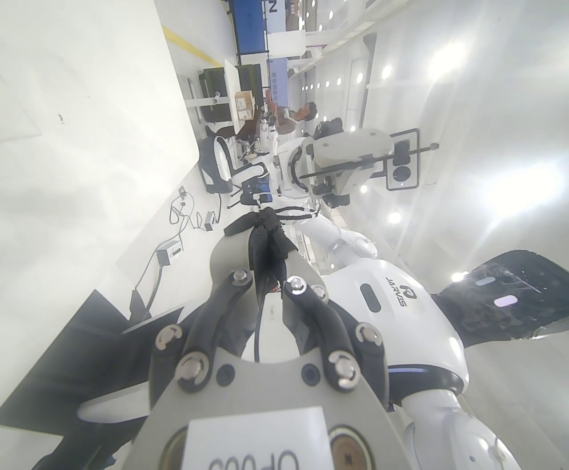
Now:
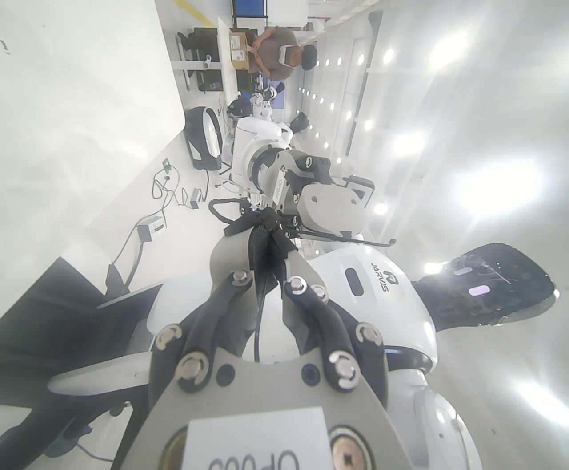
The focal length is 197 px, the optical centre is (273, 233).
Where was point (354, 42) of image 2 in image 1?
[351, 63]
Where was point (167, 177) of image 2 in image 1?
[183, 203]
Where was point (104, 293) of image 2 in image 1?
[128, 318]
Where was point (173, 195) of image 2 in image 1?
[189, 219]
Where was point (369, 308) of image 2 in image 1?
[388, 324]
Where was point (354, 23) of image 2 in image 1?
[350, 47]
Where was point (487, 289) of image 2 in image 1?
[514, 299]
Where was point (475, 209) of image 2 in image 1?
[498, 211]
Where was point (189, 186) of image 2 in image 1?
[203, 209]
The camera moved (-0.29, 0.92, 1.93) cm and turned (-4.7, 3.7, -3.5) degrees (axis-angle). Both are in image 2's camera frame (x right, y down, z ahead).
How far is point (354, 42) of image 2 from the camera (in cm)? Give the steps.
Match in image 1: (351, 63)
Lens distortion: small
Corrected for the turn = (351, 63) rotated by (4.7, -3.7, 3.5) degrees = (353, 43)
Shift in x = 353 - 354 = -1 px, too small to triangulate
Depth by eye ≈ 517.4 cm
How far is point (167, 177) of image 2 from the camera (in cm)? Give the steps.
Match in image 1: (183, 203)
Lens distortion: small
Corrected for the turn = (183, 203) rotated by (4.7, -3.7, 3.5) degrees = (168, 179)
Shift in y = 179 - 177 = 2 px, too small to triangulate
Depth by eye ≈ 191.6 cm
